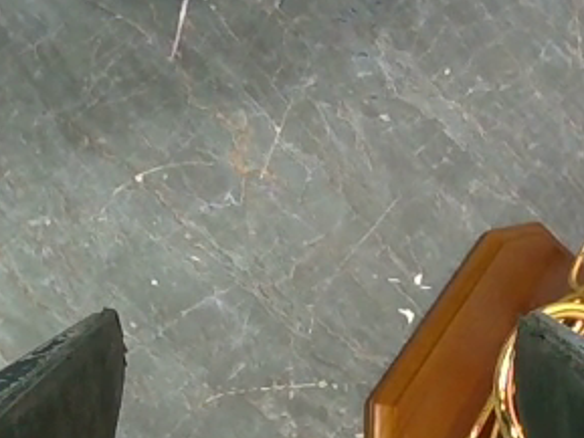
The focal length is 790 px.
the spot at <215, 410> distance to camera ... 416 mm
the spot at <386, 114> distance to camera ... 522 mm
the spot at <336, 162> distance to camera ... 495 mm
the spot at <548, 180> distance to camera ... 555 mm
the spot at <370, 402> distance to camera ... 443 mm
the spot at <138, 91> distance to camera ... 463 mm
